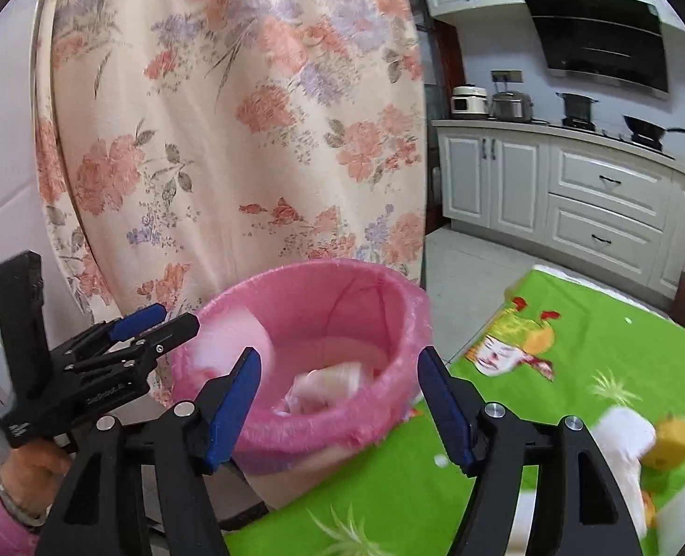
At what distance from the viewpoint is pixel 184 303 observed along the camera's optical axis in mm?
377

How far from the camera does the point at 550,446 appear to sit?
0.058 metres

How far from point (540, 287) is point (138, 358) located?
459 mm

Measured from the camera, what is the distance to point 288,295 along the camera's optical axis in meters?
0.372

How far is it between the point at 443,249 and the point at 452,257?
12.3 cm

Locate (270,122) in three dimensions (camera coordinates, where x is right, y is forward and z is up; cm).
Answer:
(-9.7, 34.2, 21.2)

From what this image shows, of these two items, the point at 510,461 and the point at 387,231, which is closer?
the point at 510,461

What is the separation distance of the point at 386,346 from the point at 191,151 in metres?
0.365

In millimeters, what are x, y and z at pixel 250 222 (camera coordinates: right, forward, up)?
(-140, 417, 85)

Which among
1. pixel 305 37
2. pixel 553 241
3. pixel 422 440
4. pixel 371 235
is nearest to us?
pixel 422 440

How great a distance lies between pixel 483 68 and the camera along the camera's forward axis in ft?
5.125

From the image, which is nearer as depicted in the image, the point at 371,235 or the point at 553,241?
the point at 371,235

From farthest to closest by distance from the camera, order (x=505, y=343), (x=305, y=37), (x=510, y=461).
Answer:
(x=305, y=37)
(x=505, y=343)
(x=510, y=461)

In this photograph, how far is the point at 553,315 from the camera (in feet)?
0.966

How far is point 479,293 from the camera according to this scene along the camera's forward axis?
132.9 cm

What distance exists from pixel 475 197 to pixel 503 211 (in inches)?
8.40

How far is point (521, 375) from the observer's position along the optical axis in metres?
0.239

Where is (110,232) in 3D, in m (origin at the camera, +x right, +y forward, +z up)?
(-0.285, 0.267, 0.057)

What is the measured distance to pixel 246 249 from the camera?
16.84 inches

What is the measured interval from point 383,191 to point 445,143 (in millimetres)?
1456

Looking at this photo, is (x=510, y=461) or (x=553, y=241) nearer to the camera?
(x=510, y=461)

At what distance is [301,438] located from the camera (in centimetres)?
15.3

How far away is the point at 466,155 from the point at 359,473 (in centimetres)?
183.0
